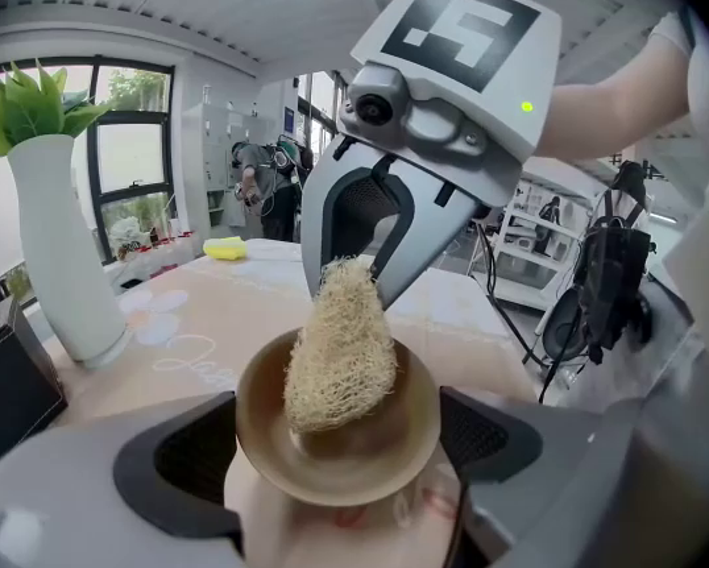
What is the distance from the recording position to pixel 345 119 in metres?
0.11

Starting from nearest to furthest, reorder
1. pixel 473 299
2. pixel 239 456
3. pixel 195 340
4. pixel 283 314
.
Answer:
1. pixel 239 456
2. pixel 195 340
3. pixel 283 314
4. pixel 473 299

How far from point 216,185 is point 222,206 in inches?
11.39

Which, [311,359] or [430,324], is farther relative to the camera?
[430,324]

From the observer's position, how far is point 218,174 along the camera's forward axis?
67.85 inches

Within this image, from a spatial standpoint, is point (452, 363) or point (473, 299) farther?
point (473, 299)

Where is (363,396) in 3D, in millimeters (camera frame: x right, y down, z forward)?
(6, 66, 107)

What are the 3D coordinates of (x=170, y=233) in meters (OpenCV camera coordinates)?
(-2.081, -0.609, 1.716)

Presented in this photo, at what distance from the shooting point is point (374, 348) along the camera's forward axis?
0.11m

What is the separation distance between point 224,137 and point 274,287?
245.6 cm

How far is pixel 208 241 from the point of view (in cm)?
35.7

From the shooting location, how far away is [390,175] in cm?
11.4

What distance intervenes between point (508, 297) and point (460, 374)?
7.324ft

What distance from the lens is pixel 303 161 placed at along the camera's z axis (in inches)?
130.23

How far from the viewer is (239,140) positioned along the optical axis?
1.83 metres

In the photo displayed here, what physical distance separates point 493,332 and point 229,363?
0.32 metres

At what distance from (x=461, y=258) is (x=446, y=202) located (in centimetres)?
302.8

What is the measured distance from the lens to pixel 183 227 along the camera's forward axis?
1911 mm

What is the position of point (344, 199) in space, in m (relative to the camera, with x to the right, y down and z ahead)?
(-0.006, -0.056, 0.126)

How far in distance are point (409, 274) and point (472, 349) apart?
0.540ft

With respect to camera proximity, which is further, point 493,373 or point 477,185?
point 493,373

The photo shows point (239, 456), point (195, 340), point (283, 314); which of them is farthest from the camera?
point (283, 314)

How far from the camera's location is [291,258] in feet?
1.36
